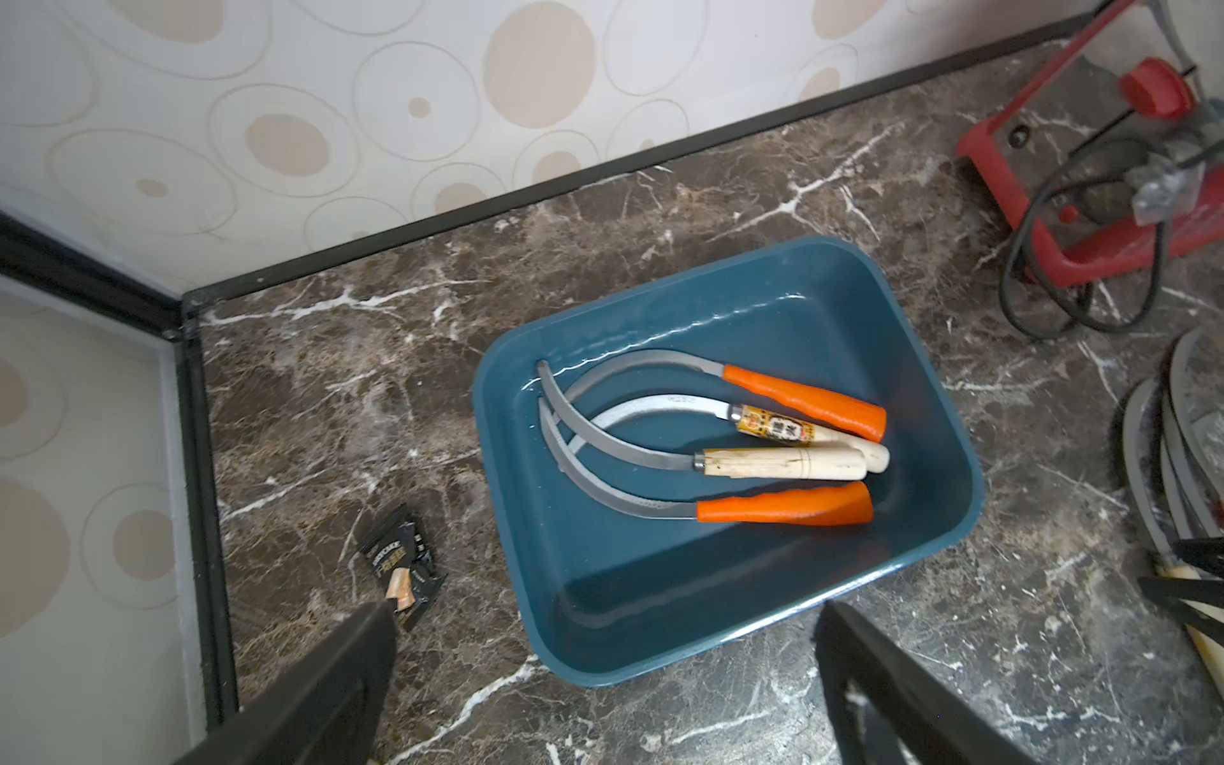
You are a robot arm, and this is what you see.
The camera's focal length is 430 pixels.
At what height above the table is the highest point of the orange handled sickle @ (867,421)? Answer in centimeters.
2.5 cm
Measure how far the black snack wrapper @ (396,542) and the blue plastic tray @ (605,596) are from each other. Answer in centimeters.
17.4 cm
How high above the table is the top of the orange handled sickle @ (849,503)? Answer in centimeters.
2.4 cm
